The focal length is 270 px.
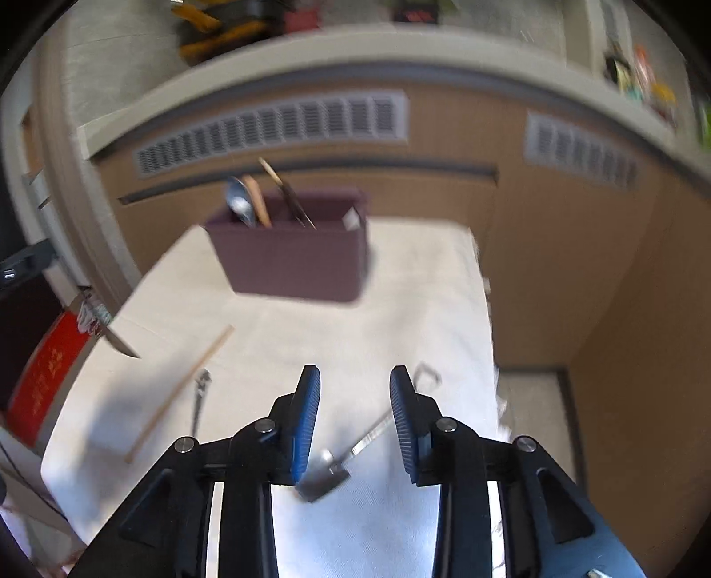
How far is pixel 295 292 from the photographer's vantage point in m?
0.317

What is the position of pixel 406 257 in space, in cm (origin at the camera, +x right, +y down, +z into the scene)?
(7.2, -6.2, 37.2)

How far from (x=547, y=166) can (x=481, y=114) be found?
5.60 inches

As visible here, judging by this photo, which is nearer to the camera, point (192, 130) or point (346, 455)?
point (346, 455)

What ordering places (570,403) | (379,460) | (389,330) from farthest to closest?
1. (570,403)
2. (389,330)
3. (379,460)

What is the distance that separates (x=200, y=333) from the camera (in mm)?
294

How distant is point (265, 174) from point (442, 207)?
12.43 inches

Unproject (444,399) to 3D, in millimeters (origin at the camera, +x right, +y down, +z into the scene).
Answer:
(77, 83, 213)

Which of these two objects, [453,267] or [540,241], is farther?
[540,241]

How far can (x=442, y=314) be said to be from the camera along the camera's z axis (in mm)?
283

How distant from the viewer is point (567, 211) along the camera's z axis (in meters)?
0.365

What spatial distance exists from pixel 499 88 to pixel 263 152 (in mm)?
396

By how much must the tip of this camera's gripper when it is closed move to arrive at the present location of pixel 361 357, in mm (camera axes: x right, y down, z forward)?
(6, 17, 131)

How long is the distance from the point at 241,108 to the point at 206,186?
0.596 ft

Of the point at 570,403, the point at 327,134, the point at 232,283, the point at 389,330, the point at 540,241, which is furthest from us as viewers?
the point at 570,403

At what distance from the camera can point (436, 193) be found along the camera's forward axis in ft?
1.343

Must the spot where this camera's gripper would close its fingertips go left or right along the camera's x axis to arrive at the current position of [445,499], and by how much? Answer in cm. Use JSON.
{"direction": "right", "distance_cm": 2.0}

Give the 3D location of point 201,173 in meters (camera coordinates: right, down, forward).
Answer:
(-0.305, -0.256, 0.440)

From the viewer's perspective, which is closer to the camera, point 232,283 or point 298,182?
point 232,283

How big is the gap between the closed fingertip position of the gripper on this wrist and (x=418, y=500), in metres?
0.122

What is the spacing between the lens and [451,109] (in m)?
0.309

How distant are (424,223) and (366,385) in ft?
1.003

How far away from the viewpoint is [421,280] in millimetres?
329

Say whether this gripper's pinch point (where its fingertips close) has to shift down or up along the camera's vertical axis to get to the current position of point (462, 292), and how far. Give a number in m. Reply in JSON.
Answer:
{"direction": "up", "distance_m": 0.047}

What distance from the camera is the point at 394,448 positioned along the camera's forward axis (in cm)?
19.3

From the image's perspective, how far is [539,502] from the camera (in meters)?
0.041

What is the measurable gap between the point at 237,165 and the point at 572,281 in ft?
2.350
